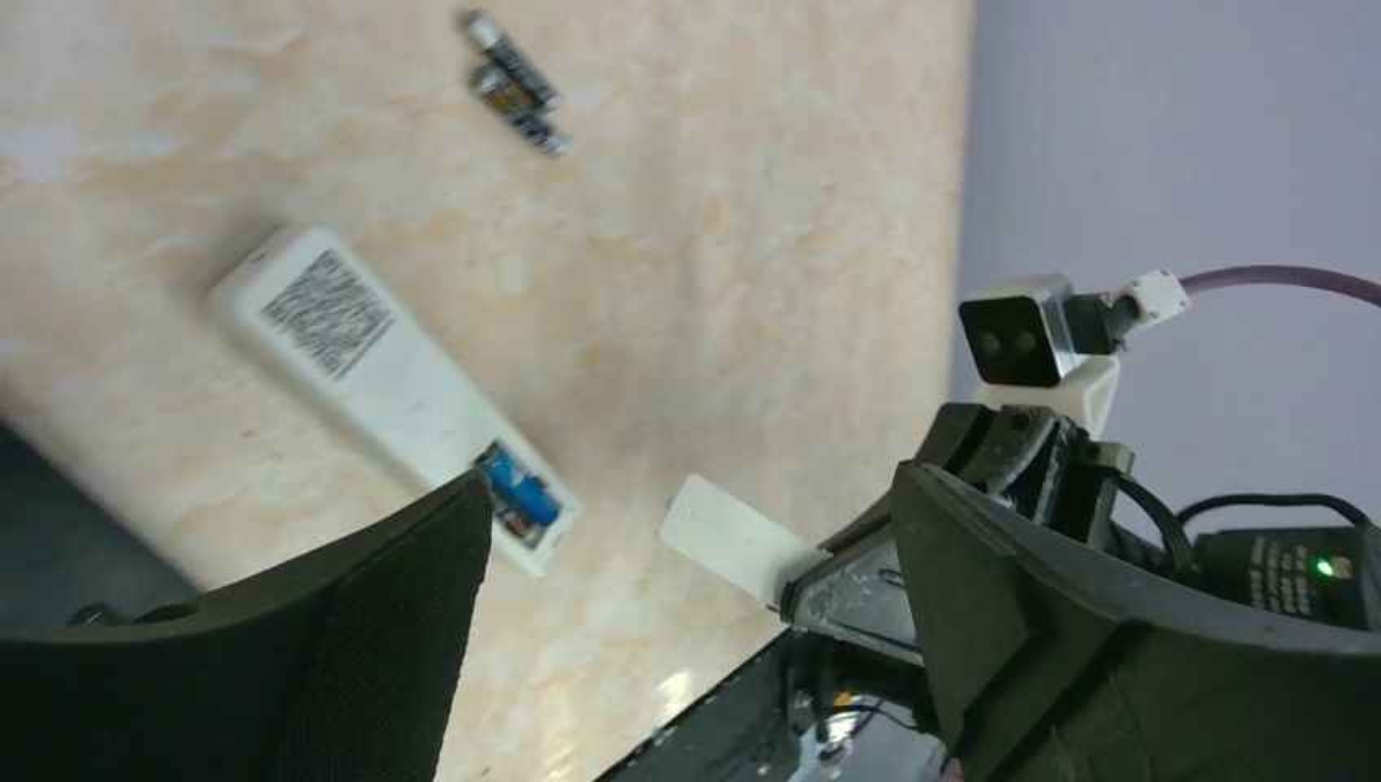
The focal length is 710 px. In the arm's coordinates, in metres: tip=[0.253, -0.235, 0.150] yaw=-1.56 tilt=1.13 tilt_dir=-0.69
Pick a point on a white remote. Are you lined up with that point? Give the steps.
White remote: at (303, 305)
Where the gripper would land if lowered vertically: (398, 428)
Offset right in the picture ≈ -0.028 m
Offset up in the picture ≈ 0.037 m
Picture right, in the arm's axes = (cos(yaw), sin(yaw)) = (cos(-1.56), sin(-1.56)) = (0.011, -1.000)
Picture up, in the arm's axes = (-sin(yaw), cos(yaw)) = (1.000, 0.011)
Move = offset right * picture right + offset up * picture up = -0.028 * (0.011, -1.000) + 0.037 * (1.000, 0.011) = (0.037, 0.028) m
Target = tip + move = (0.253, -0.235) + (0.037, 0.028) = (0.290, -0.207) m
Length of the move = sqrt(0.037^2 + 0.028^2) = 0.046 m
Lined up (within 0.02 m)? 0.046 >= 0.02, so no
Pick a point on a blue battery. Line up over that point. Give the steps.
Blue battery: at (520, 487)
Where the gripper would land if lowered vertically: (398, 428)
Offset right in the picture ≈ 0.049 m
Offset up in the picture ≈ -0.029 m
Picture right, in the arm's axes = (cos(yaw), sin(yaw)) = (cos(-1.56), sin(-1.56)) = (0.011, -1.000)
Picture up, in the arm's axes = (-sin(yaw), cos(yaw)) = (1.000, 0.011)
Move = offset right * picture right + offset up * picture up = 0.049 * (0.011, -1.000) + (-0.029) * (1.000, 0.011) = (-0.028, -0.049) m
Target = tip + move = (0.253, -0.235) + (-0.028, -0.049) = (0.225, -0.284) m
Length of the move = sqrt((-0.028)^2 + (-0.049)^2) = 0.056 m
Lined up before moving (within 0.02 m)? 0.056 >= 0.02, so no
